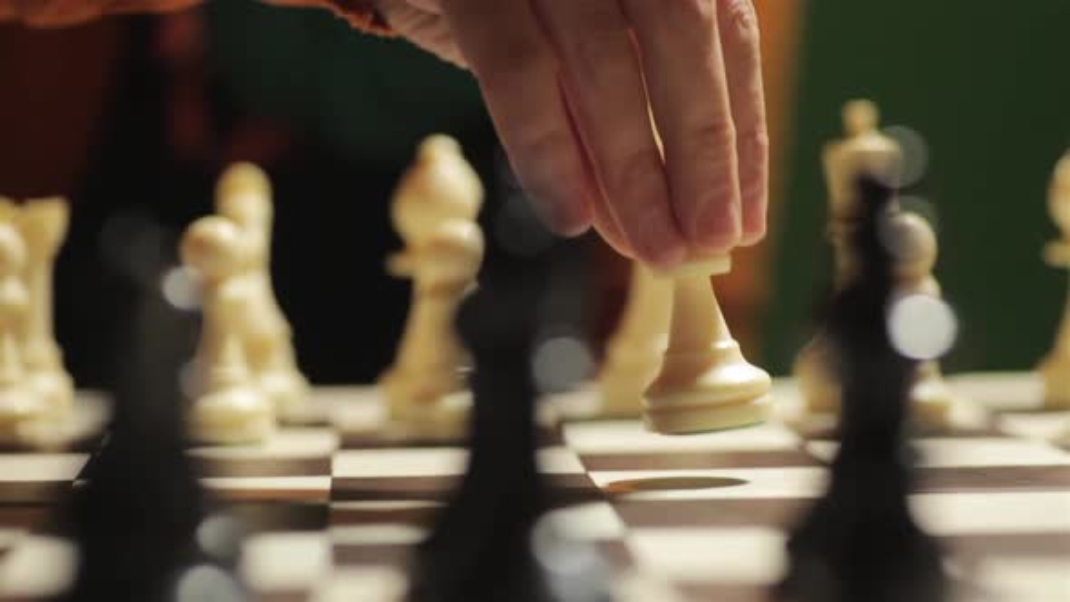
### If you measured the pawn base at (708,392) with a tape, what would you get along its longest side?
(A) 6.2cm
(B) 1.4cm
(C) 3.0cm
(C)

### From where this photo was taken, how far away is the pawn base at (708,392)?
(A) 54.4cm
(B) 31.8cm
(A)

